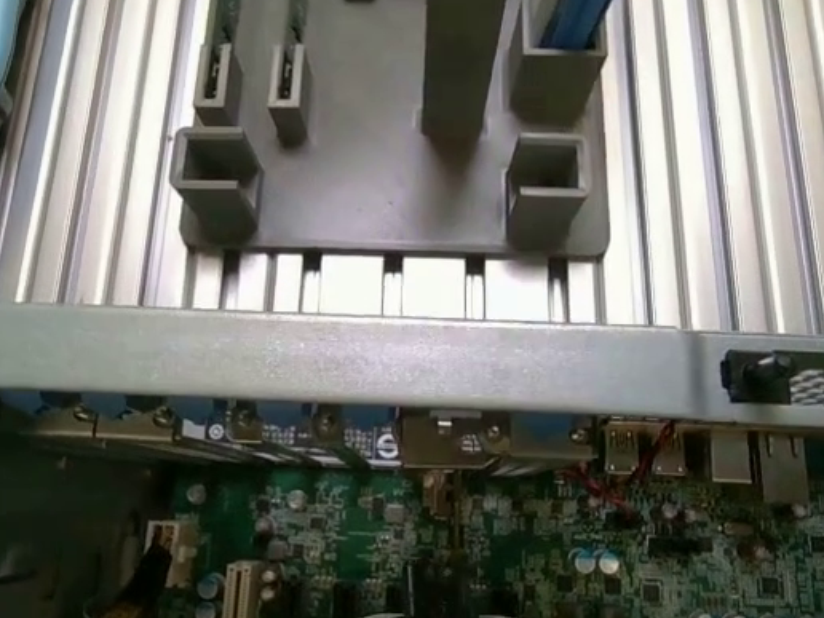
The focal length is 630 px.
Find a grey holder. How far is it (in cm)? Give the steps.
Position in the image: (217, 173)
Endpoints: (216, 128), (216, 243)
Size in pixels = 243 - 128 = 115 px
Real size ≈ 5.5 cm
Depth = focal length · real size / size in pixels = 630 · 5.5 / 115 = 30.1 cm
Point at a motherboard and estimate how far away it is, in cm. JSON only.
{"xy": [775, 596], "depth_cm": 24.0}
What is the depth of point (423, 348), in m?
0.12
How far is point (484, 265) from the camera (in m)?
0.30
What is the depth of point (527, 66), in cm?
28.3
